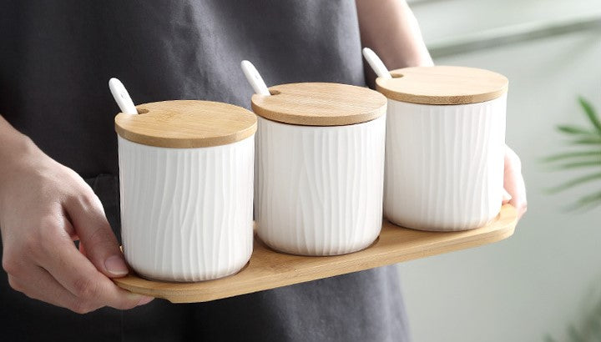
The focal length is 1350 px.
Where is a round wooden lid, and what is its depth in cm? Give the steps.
Position in the image: (187, 123)
Edge pixels: (115, 125), (255, 123)
Size in the image = sqrt((255 - 115)^2 + (125 - 123)^2) = 140 px
Physical size ≈ 9.2 cm
Depth = focal length * physical size / size in the image = 1350 * 9.2 / 140 = 88.7 cm
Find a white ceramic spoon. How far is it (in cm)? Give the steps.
Position in the image: (122, 97)
Edge pixels: (111, 78), (133, 113)
Size in the image = sqrt((133 - 111)^2 + (113 - 78)^2) = 41 px
Physical size ≈ 2.8 cm
Depth = focal length * physical size / size in the image = 1350 * 2.8 / 41 = 92.2 cm
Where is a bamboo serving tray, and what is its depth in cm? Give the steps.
Position in the image: (320, 268)
Edge pixels: (123, 288), (514, 228)
Size in the image = sqrt((514 - 123)^2 + (288 - 228)^2) = 396 px
Physical size ≈ 27.5 cm
Depth = focal length * physical size / size in the image = 1350 * 27.5 / 396 = 93.8 cm
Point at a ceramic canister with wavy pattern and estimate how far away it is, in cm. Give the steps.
Position in the image: (187, 188)
Edge pixels: (185, 280), (187, 102)
Size in the image = sqrt((187 - 185)^2 + (280 - 102)^2) = 178 px
Physical size ≈ 11.7 cm
Depth = focal length * physical size / size in the image = 1350 * 11.7 / 178 = 88.7 cm
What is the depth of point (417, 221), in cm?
99.5
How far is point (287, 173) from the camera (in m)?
0.927
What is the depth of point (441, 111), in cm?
96.2
